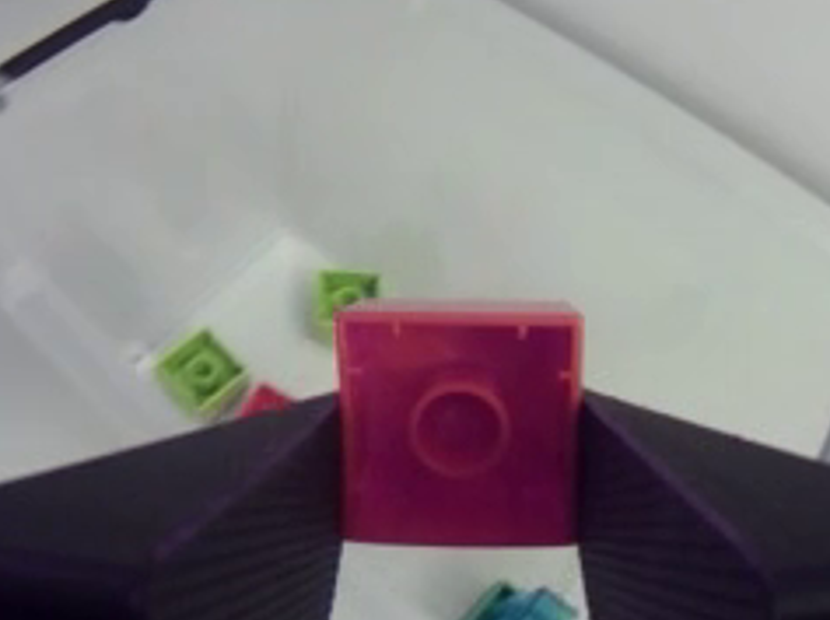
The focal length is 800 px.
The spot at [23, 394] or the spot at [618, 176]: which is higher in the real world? The spot at [618, 176]
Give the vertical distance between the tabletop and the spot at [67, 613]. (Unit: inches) ~12.2 in
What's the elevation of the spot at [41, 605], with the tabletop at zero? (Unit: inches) ~12.2 in
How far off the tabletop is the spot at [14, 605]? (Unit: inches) ~12.2 in
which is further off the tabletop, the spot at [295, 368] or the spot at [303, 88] The spot at [303, 88]
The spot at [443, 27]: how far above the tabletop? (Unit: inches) ~6.6 in
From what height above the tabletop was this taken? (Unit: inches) ~14.0 in
